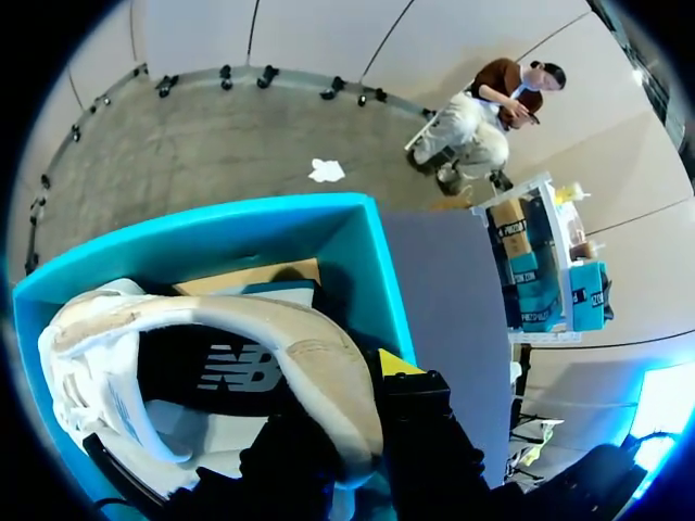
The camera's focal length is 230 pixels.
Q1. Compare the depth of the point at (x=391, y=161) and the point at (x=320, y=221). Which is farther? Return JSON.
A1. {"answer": "point at (x=391, y=161)"}

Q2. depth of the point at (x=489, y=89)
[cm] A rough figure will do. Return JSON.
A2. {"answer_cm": 89}

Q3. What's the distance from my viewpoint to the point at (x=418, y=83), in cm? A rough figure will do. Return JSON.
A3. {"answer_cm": 124}

